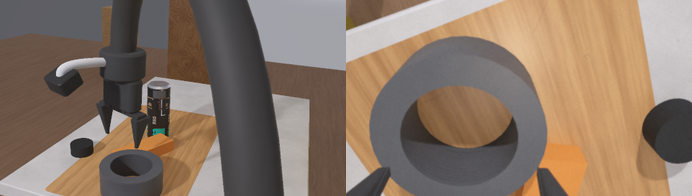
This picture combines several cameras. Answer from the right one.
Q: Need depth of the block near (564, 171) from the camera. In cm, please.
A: Approximately 23.7 centimeters.
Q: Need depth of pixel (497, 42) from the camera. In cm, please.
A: Approximately 21.6 centimeters.
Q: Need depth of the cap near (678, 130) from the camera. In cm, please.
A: Approximately 23.3 centimeters.
